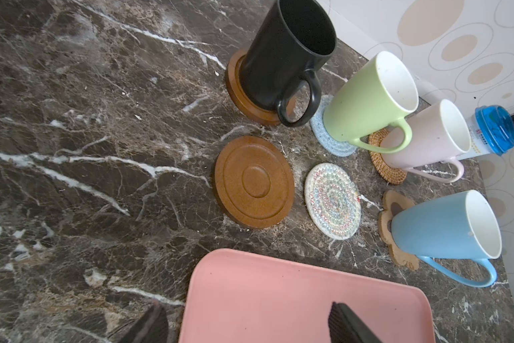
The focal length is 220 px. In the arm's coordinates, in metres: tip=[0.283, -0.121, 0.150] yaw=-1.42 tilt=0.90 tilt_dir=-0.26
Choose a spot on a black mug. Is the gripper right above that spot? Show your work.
Black mug: pixel (292, 47)
Where the gripper would land: (181, 293)
Offset right in the image ≈ 0.070 m
Offset up in the image ≈ 0.218 m
Image right, in the arm's axes = (cos(yaw), sin(yaw)) = (cos(-1.42), sin(-1.42)) = (0.150, -0.989)
Image up, in the arm's axes = (-sin(yaw), cos(yaw)) = (0.989, 0.150)
Move = offset right * image right + offset up * image up = 0.070 * (0.150, -0.989) + 0.218 * (0.989, 0.150) = (0.226, -0.037) m
Target = tip + move = (0.283, -0.121) + (0.226, -0.037) = (0.509, -0.158) m
Distance to move = sqrt(0.226^2 + (-0.037)^2) = 0.229 m
Lined up (within 0.02 m)? 0.229 >= 0.02, so no
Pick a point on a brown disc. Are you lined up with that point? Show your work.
Brown disc: pixel (254, 188)
Where the gripper would land: (181, 293)
Offset right in the image ≈ 0.074 m
Offset up in the image ≈ 0.107 m
Image right, in the arm's axes = (cos(yaw), sin(yaw)) = (cos(-1.42), sin(-1.42)) = (0.150, -0.989)
Image up, in the arm's axes = (-sin(yaw), cos(yaw)) = (0.989, 0.150)
Move = offset right * image right + offset up * image up = 0.074 * (0.150, -0.989) + 0.107 * (0.989, 0.150) = (0.117, -0.057) m
Target = tip + move = (0.283, -0.121) + (0.117, -0.057) = (0.400, -0.178) m
Distance to move = sqrt(0.117^2 + (-0.057)^2) = 0.130 m
Lined up (within 0.02 m)? 0.130 >= 0.02, so no
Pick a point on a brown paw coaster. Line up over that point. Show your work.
Brown paw coaster: pixel (396, 202)
Where the gripper would land: (181, 293)
Offset right in the image ≈ 0.358 m
Offset up in the image ≈ 0.127 m
Image right, in the arm's axes = (cos(yaw), sin(yaw)) = (cos(-1.42), sin(-1.42)) = (0.150, -0.989)
Image up, in the arm's axes = (-sin(yaw), cos(yaw)) = (0.989, 0.150)
Move = offset right * image right + offset up * image up = 0.358 * (0.150, -0.989) + 0.127 * (0.989, 0.150) = (0.179, -0.335) m
Target = tip + move = (0.283, -0.121) + (0.179, -0.335) = (0.462, -0.456) m
Distance to move = sqrt(0.179^2 + (-0.335)^2) = 0.380 m
Lined up to begin with (within 0.02 m)? 0.380 >= 0.02, so no
